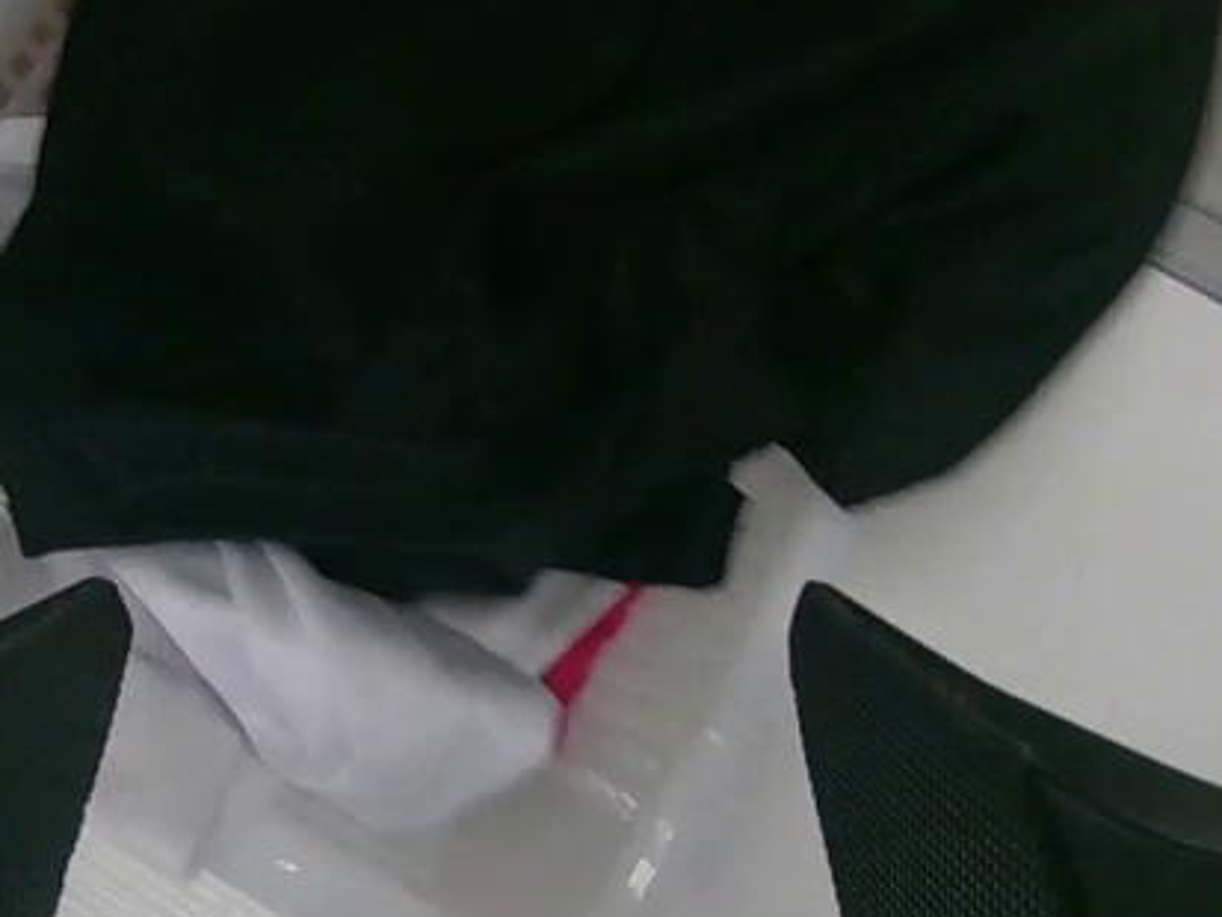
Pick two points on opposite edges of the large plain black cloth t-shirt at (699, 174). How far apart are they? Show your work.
True span ≈ 28.5 cm
Opposite edges: (39, 174), (1185, 174)
Span in pixels = 1185 - 39 = 1146 px
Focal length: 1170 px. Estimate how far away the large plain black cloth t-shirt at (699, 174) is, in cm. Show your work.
Distance = focal length · true span / span in pixels = 1170 · 28.5 / 1146 = 29.1 cm
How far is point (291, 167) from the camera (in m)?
0.267
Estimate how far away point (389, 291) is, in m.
0.281
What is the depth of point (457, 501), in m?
0.263
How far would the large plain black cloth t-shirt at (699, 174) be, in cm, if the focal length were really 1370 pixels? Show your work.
Distance = focal length · true span / span in pixels = 1370 · 28.5 / 1146 = 34.1 cm
